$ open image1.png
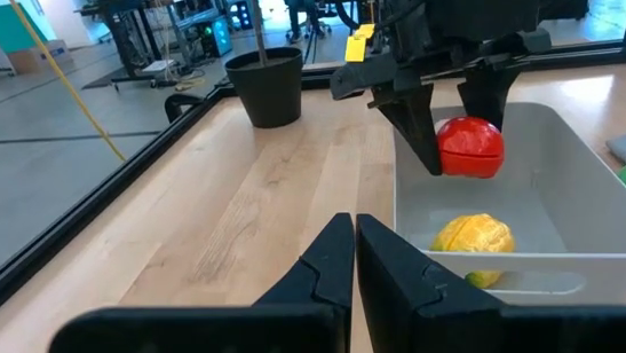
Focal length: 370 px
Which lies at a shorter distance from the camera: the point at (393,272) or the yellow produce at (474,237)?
the point at (393,272)
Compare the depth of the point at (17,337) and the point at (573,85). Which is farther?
the point at (573,85)
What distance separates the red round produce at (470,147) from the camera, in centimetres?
28.1 cm
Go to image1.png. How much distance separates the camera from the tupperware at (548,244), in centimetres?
28.0 cm
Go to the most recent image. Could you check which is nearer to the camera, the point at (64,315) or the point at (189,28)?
the point at (64,315)
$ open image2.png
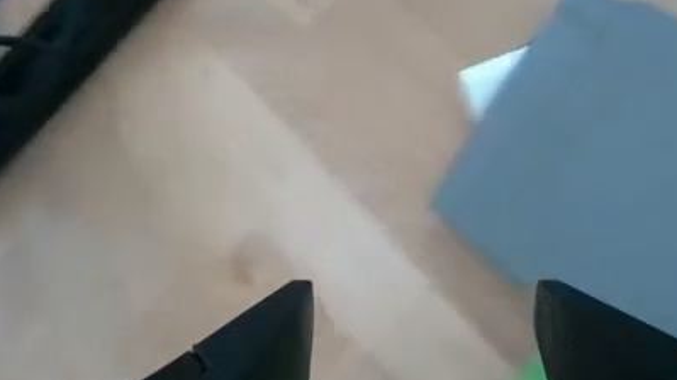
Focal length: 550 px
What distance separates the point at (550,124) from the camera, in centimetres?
23.2 cm
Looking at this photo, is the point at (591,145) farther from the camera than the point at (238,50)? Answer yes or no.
no
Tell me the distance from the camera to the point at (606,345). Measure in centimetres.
7.6 cm
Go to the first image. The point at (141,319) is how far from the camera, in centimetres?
3.6 cm
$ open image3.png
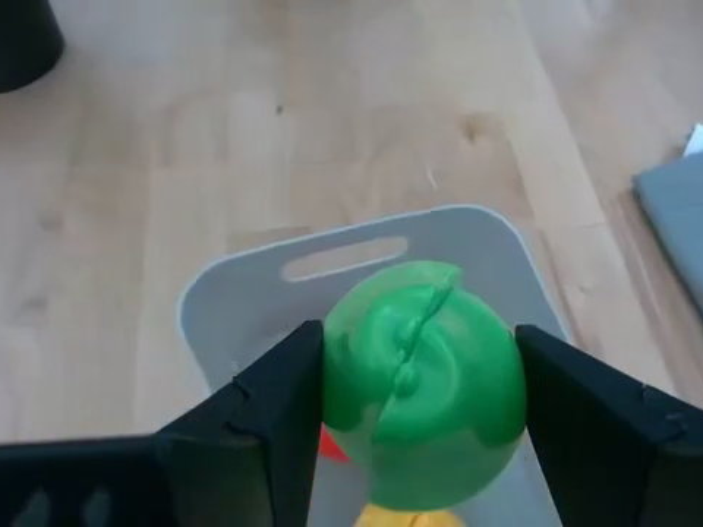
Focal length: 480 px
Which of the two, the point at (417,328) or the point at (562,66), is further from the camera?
the point at (562,66)
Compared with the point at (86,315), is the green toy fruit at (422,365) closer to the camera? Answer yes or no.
yes
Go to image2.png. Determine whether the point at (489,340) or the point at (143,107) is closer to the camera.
the point at (489,340)
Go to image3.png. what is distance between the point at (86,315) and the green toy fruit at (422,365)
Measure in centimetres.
23.1 cm
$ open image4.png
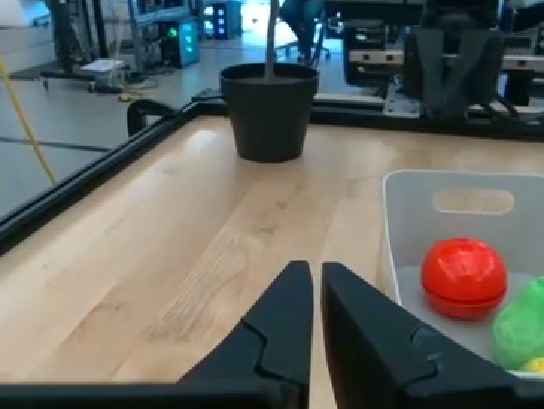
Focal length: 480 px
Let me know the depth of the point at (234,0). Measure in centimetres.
472.4 cm
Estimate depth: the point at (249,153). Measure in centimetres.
57.4 cm
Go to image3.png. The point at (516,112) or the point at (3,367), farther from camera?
the point at (516,112)
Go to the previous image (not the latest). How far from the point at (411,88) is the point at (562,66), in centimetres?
12.0 cm
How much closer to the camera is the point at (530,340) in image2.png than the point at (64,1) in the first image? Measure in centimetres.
459.4 cm
